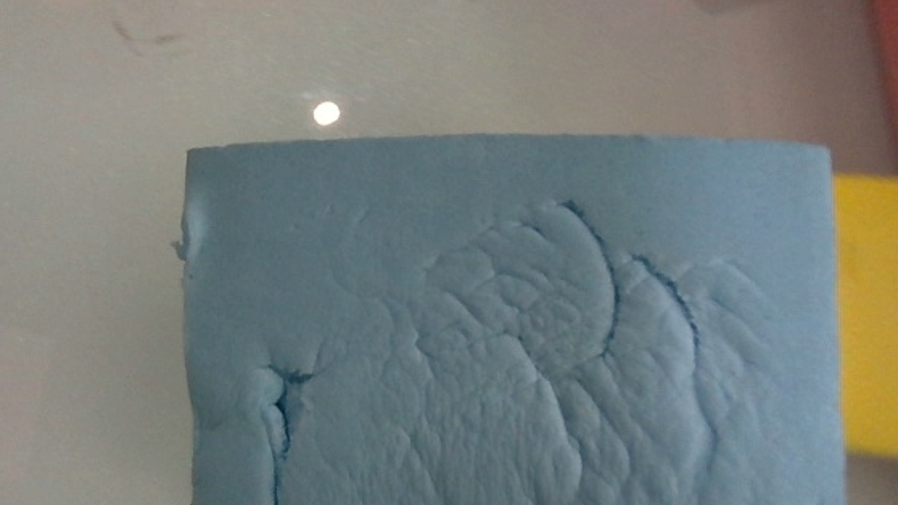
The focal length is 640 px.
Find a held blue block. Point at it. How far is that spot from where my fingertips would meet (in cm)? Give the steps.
Where the fingertips would meet: at (434, 380), depth ~ 10.0 cm
Held blue block: at (512, 373), depth ~ 5.7 cm
Forward = object depth - fingertip depth = 5.7 - 10.0 = -4.3 cm
Right of the fingertips ~ 0.4 cm
Down from the fingertips ~ -1.0 cm
Distance = sqrt(forward**2 + right**2 + down**2) = sqrt((-4.3)**2 + 0.4**2 + (-1.0)**2) = 4.4 cm
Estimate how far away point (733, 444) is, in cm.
5.6
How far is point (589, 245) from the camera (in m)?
0.058
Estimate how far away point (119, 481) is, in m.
0.220
